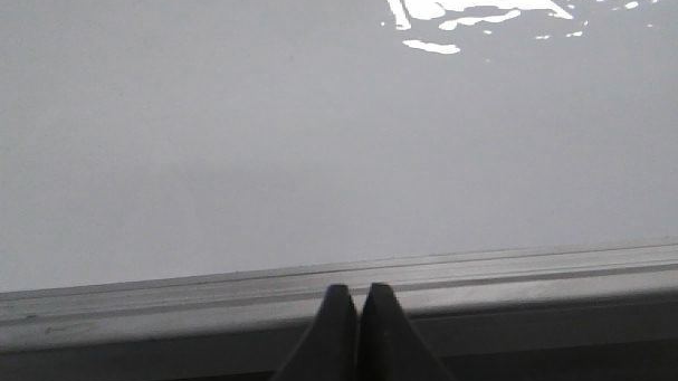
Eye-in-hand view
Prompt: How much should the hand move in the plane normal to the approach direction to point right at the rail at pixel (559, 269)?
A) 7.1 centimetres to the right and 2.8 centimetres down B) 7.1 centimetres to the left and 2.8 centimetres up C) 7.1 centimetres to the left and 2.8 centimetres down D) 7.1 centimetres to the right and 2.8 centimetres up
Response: A

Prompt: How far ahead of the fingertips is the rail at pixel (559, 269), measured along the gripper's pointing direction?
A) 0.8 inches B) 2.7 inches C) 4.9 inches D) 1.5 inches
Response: B

